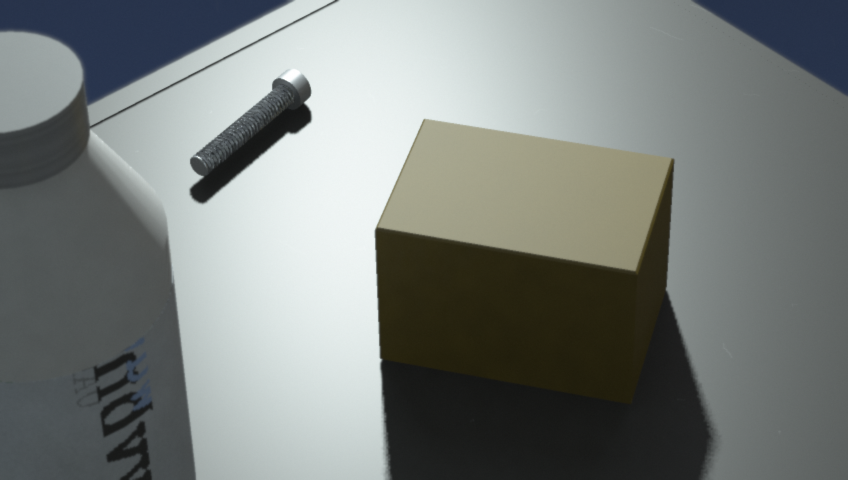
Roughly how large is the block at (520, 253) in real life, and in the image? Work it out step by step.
Real size ≈ 5.6 cm
Endpoints: (501, 380), (539, 137)
Size in the image = sqrt((539 - 501)^2 + (380 - 137)^2) = 246 px
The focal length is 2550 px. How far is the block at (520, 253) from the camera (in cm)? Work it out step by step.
Depth = focal length * real size / size in the image = 2550 * 5.6 / 246 = 58.0 cm
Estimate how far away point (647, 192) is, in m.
0.565
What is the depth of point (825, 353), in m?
0.583
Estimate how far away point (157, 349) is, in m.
0.492
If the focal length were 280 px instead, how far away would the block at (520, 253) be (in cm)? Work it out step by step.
Depth = focal length * real size / size in the image = 280 * 5.6 / 246 = 6.4 cm
